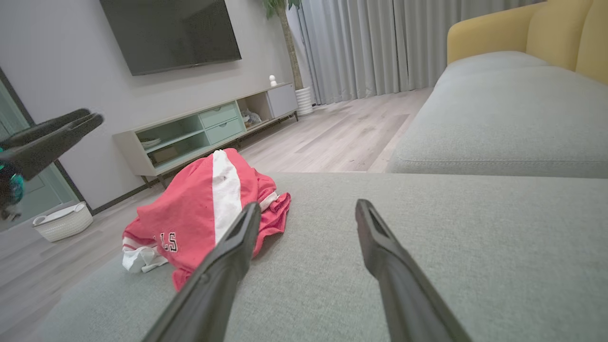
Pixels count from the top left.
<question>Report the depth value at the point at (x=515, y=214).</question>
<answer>Its depth is about 237mm.</answer>
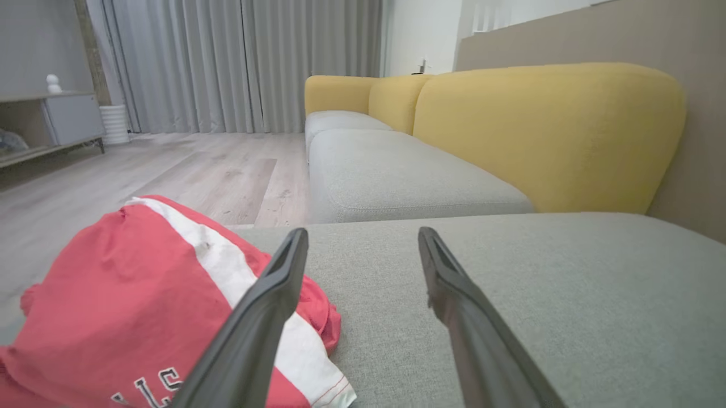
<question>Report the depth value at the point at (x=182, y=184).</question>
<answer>Its depth is about 1673mm.</answer>
